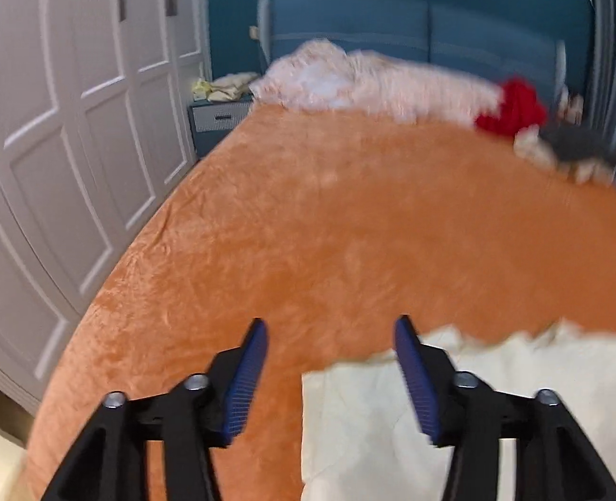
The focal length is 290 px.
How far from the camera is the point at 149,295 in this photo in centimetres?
43.2

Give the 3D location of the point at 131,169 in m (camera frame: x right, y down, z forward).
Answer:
(-0.829, -0.374, 1.164)

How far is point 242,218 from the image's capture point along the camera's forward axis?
58.6 centimetres

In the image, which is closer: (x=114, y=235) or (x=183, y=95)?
(x=114, y=235)

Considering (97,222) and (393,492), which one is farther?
(97,222)

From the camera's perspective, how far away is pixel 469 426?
54 millimetres

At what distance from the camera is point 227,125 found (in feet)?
5.19

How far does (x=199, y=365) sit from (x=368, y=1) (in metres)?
1.77

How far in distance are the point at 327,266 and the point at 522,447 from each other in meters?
0.43

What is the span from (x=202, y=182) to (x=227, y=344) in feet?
1.55

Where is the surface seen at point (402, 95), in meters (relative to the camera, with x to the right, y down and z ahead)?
(0.390, -0.664, 1.086)

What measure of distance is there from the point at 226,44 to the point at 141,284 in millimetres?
1773

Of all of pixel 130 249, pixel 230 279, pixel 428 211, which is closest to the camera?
pixel 230 279

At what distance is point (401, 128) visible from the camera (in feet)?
3.25

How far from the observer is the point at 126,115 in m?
1.05

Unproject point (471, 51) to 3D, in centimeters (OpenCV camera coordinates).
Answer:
(88.1, -112.1, 118.4)

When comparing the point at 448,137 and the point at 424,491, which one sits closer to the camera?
the point at 424,491

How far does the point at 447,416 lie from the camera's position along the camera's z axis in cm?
6.2

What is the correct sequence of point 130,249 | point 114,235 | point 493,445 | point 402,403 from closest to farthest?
point 493,445 < point 402,403 < point 130,249 < point 114,235

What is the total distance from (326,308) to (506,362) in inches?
10.58

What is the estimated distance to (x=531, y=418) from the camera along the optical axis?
55 mm

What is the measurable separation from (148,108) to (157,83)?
15.3 centimetres

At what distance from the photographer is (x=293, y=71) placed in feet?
3.92
